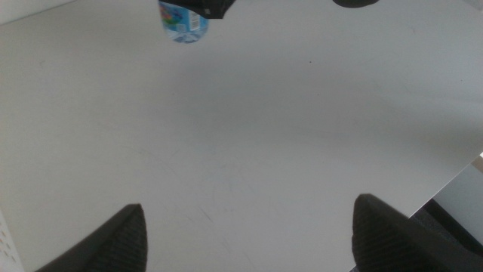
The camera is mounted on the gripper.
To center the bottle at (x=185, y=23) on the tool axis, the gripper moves 70 mm to the left and 45 mm up.
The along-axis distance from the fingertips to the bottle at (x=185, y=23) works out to 335 mm.
